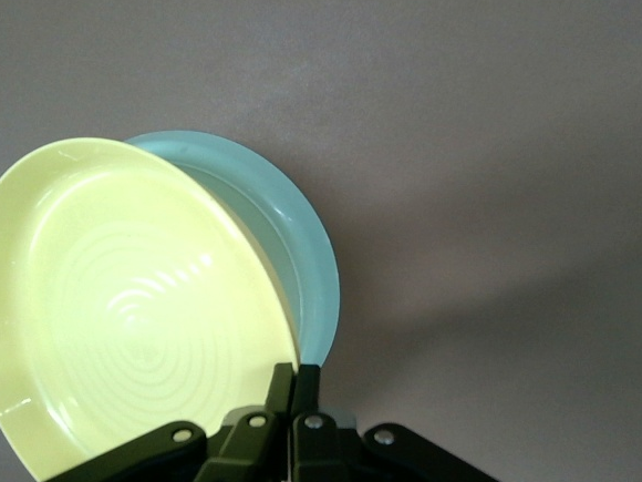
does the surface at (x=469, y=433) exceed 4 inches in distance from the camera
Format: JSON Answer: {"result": true}
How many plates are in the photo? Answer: There are two plates.
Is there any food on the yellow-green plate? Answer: No, it's empty.
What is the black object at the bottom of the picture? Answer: It is the gripper.
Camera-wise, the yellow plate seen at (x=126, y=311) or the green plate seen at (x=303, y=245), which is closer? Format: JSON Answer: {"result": "yellow plate"}
